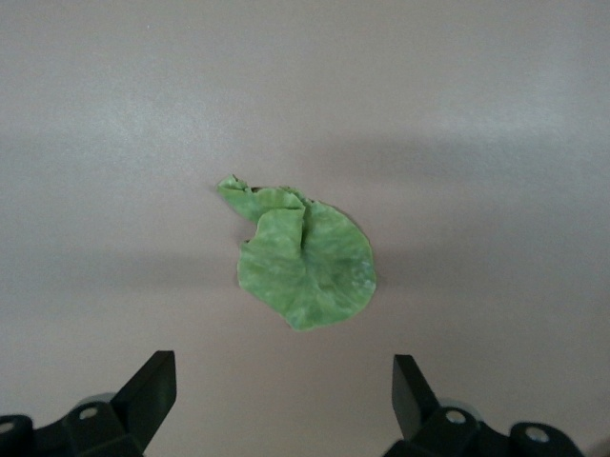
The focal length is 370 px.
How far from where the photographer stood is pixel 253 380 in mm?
329

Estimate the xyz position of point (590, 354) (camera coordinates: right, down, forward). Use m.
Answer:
(0.256, 0.111, 0.332)

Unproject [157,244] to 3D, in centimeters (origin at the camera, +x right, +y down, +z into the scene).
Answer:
(-12.2, 0.9, 29.9)

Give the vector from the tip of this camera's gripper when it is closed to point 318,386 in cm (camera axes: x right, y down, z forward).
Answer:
(2.0, 7.6, 16.8)

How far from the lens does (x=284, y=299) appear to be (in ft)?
1.01

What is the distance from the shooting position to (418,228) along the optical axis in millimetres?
302

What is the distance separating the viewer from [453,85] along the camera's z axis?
277 mm

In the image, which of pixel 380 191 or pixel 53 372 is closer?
pixel 380 191

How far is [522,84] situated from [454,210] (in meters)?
0.11

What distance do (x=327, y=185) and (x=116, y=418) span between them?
0.22 meters

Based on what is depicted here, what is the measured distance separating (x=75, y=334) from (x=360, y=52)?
32.8 cm

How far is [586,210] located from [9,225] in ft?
1.54

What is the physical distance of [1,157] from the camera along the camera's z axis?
0.28m

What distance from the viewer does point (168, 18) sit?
0.26 m

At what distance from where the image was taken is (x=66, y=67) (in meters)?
0.27

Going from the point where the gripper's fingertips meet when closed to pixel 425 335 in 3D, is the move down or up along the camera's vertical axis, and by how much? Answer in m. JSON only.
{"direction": "down", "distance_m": 0.028}

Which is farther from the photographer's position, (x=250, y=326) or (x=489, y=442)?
(x=250, y=326)

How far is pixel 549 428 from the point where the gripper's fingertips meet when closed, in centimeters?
10.0

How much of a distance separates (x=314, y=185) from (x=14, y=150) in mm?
231

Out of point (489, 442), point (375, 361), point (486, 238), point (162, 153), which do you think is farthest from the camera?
point (375, 361)

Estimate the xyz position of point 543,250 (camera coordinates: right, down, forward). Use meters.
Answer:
(0.199, 0.015, 0.309)

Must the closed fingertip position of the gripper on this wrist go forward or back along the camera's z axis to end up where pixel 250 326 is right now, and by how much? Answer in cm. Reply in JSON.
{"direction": "forward", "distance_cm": 15.3}

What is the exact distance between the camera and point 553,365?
13.12 inches

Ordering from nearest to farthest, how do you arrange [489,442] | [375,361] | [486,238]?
1. [489,442]
2. [486,238]
3. [375,361]

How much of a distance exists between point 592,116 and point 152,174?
34.5 centimetres

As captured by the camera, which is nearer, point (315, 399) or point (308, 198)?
point (308, 198)

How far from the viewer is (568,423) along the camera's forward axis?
347mm
